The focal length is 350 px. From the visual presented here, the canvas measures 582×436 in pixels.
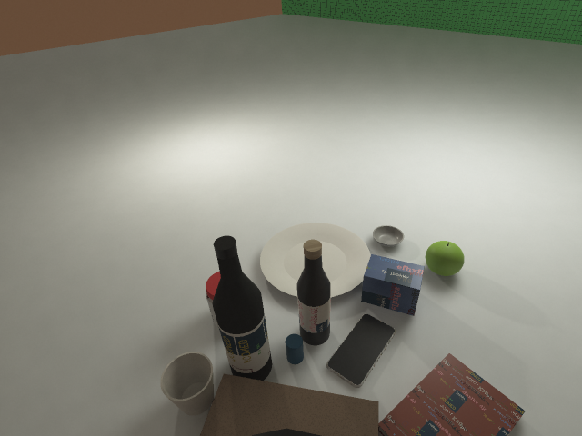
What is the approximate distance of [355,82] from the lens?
2091 millimetres

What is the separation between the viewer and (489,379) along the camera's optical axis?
1.981ft

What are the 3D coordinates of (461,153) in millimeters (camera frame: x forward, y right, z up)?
(1283, 629, 240)

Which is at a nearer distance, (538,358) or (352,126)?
(538,358)

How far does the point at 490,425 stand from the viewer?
0.528m

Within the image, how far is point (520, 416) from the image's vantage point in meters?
0.536

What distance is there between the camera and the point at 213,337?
70.4 centimetres

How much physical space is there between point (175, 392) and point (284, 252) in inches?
16.03

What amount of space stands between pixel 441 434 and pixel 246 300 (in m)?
0.356

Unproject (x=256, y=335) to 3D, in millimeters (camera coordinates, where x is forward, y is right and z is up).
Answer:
(550, -54, -186)

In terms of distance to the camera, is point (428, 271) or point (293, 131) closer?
point (428, 271)

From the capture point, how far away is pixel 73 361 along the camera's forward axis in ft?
2.221

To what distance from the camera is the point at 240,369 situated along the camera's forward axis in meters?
0.590

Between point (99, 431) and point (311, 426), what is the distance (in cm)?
35.1

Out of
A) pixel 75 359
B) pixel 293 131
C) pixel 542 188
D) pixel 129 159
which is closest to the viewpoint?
pixel 75 359

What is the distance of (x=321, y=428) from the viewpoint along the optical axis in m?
0.510

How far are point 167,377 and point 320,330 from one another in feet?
0.900
